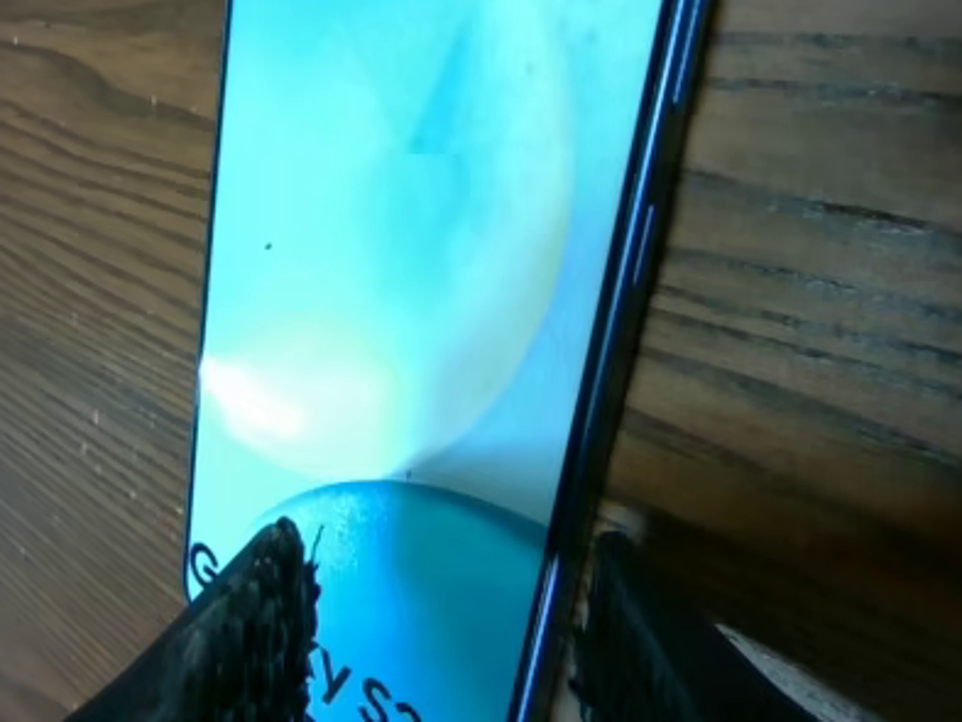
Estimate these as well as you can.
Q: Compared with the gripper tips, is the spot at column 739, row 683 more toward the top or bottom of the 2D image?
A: Bottom.
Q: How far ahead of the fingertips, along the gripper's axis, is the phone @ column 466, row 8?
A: 0.03 m.
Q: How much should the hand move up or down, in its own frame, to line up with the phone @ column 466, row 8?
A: 0.06 m up.
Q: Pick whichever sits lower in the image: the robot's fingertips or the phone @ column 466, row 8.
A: The robot's fingertips.
